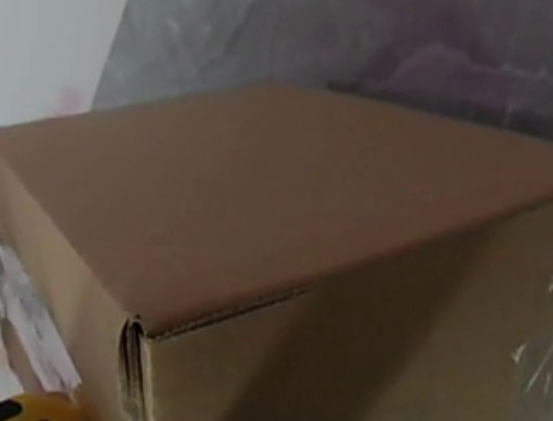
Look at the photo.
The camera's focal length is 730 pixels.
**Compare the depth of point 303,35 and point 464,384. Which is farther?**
Point 303,35

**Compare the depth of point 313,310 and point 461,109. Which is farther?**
Point 461,109

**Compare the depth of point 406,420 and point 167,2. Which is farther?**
Point 167,2

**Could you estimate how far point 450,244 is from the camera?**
0.170 m

